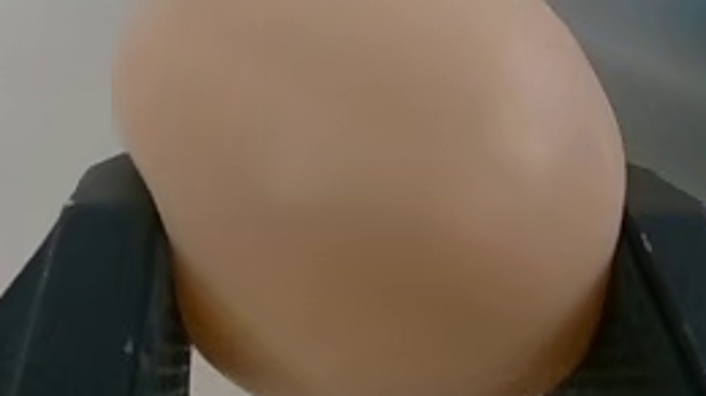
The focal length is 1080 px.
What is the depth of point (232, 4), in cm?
8.4
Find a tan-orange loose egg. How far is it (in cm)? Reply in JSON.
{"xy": [365, 164], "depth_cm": 7.5}
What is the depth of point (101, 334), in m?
0.068
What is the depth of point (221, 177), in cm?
7.8
